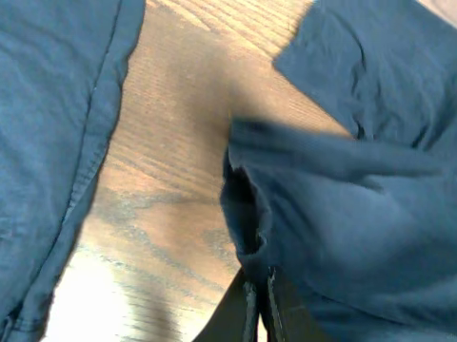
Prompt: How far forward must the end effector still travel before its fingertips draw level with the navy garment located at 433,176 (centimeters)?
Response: ~23.6 cm.

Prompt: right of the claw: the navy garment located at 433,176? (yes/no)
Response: Yes.

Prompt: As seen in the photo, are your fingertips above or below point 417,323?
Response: Above.

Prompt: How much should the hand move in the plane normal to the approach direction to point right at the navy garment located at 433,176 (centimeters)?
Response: Right by 19.2 cm, down by 8.4 cm.

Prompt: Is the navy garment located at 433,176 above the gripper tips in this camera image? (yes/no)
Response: Yes.

